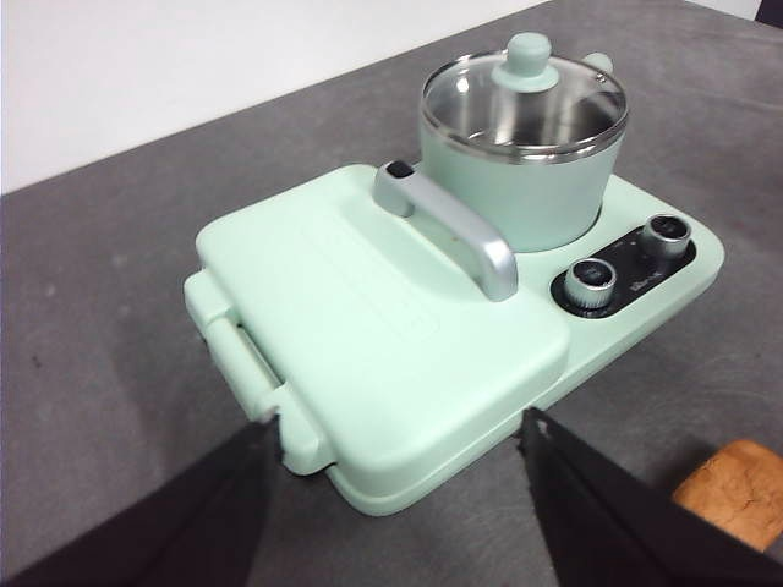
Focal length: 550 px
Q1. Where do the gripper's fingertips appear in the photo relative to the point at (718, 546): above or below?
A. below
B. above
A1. B

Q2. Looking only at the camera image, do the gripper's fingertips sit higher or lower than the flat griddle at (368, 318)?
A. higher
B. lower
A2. B

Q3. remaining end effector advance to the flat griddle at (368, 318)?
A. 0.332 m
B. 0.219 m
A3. B

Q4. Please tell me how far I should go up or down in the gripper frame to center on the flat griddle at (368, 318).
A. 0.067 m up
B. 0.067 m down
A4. B

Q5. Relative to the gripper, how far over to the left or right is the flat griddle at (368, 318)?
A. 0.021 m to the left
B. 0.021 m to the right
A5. A

